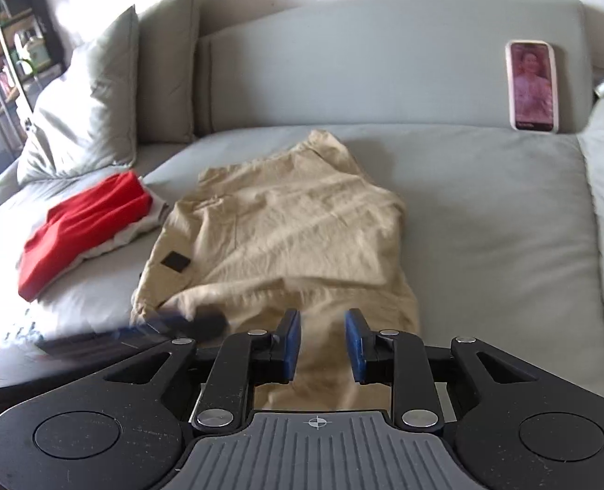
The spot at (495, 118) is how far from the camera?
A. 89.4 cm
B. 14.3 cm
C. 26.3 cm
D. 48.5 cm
D.
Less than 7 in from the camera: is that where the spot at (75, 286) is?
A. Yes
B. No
B.
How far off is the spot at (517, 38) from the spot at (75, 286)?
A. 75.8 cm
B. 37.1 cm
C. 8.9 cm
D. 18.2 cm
A.
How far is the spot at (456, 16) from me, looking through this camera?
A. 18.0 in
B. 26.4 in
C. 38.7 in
A.
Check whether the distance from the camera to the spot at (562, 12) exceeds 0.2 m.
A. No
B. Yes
B.
